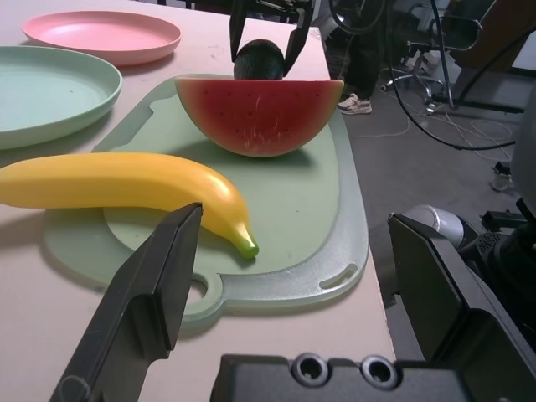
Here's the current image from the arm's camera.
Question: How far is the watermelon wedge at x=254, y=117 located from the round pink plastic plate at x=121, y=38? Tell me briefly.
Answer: approx 0.346m

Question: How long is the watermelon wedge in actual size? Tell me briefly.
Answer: Looks like 0.107m.

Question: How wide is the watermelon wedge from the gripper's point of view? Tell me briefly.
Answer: That'd be about 0.056m.

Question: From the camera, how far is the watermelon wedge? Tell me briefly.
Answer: About 0.245m.

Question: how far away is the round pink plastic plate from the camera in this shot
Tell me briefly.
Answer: I'd say 0.470m.

